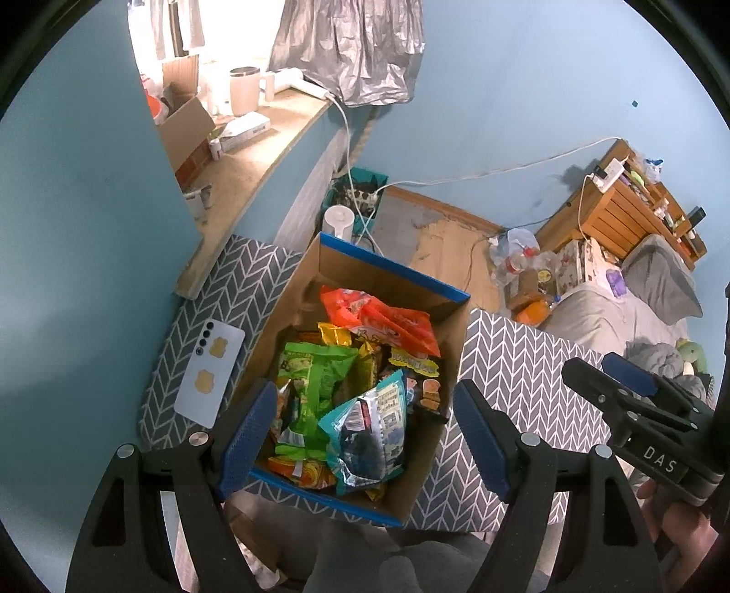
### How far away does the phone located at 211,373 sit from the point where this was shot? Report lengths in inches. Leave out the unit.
14.1

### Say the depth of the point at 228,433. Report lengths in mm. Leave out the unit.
76

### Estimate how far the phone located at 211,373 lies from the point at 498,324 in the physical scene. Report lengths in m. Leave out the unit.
0.486

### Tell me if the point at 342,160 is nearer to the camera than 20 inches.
no

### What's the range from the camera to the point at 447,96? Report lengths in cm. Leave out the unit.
87.9

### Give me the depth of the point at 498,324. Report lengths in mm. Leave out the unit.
468

